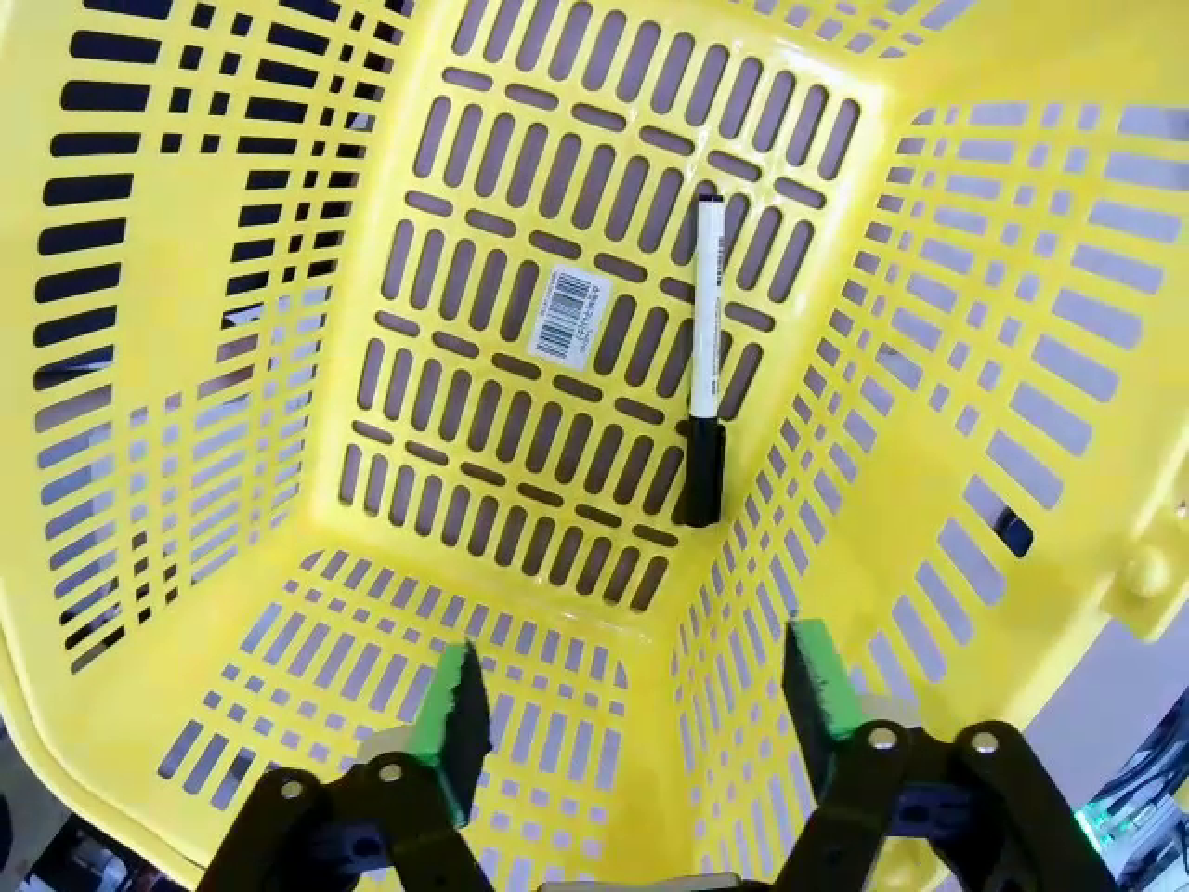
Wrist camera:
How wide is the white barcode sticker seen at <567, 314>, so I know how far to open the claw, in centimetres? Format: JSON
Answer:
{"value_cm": 2.4}
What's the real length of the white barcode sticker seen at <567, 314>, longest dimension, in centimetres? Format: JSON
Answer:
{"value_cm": 3.8}
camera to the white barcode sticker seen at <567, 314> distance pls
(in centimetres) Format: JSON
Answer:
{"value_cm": 26.8}
